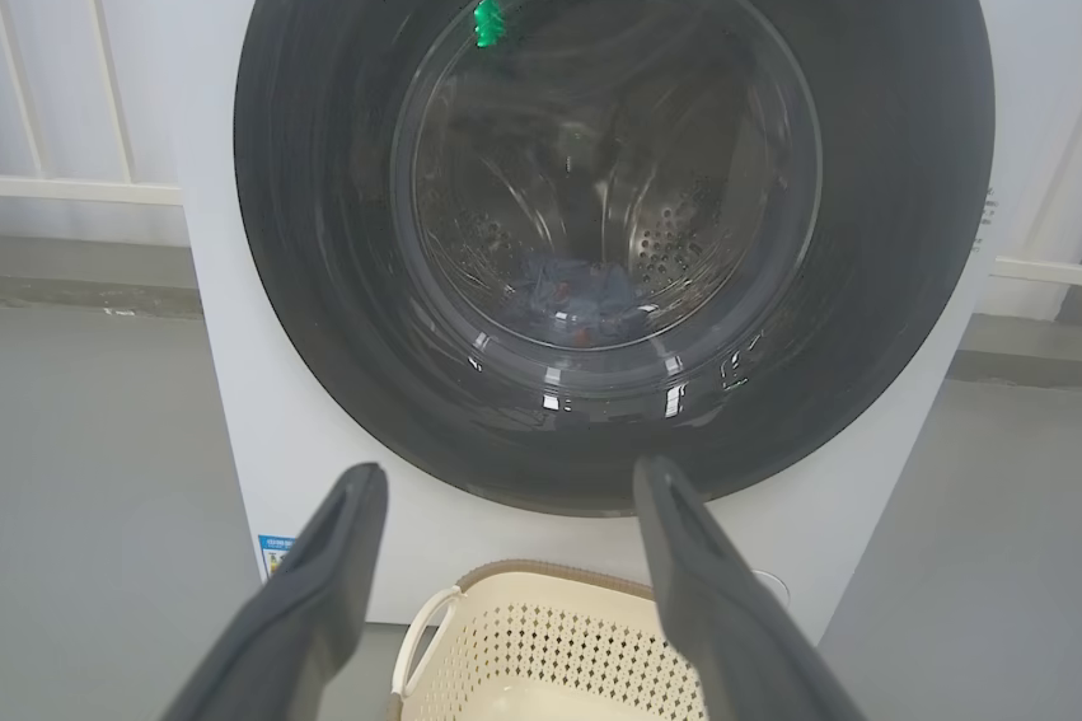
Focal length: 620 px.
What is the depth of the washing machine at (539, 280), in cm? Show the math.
Real span ≈ 58.4 cm
Opposite edges: (198, 280), (982, 280)
Span in the image = 982 − 198 = 784 px
Depth = focal length × real span ÷ span in the image = 620 × 58.4 ÷ 784 = 46.2 cm
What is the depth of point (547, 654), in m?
0.590
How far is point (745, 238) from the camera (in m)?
0.464
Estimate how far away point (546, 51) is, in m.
0.418
